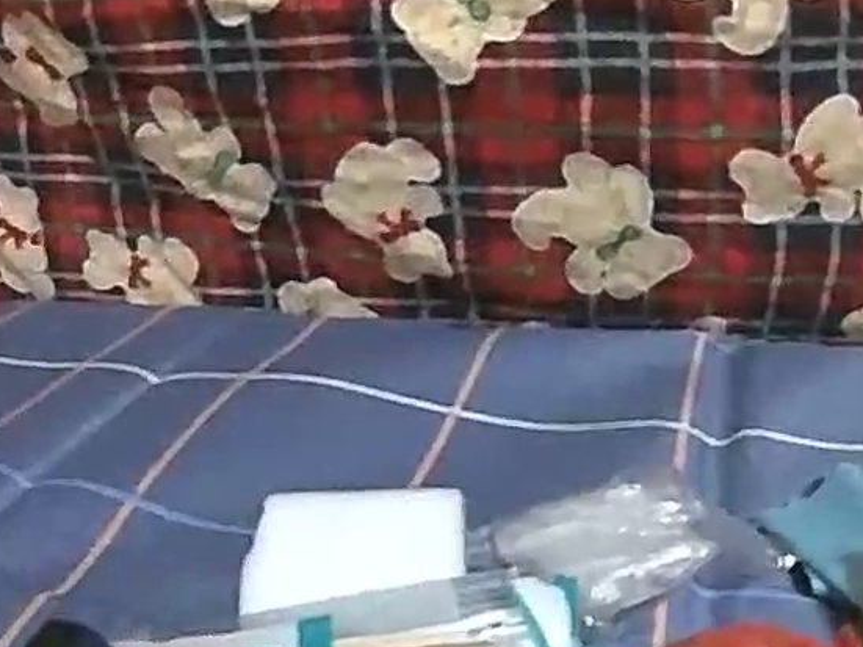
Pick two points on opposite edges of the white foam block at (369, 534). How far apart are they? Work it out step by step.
Real span ≈ 6.0 cm
Opposite edges: (245, 561), (464, 515)
Span in pixels = sqrt((464 - 245)^2 + (561 - 515)^2) = 224 px
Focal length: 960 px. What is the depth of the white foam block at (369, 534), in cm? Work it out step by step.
Distance from the camera = focal length * real span / span in pixels = 960 * 6.0 / 224 = 25.7 cm
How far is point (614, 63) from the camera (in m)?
0.380
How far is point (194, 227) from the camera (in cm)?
47.2
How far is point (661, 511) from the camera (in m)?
0.270
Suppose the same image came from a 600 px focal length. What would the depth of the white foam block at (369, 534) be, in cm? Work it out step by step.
Distance from the camera = focal length * real span / span in pixels = 600 * 6.0 / 224 = 16.1 cm
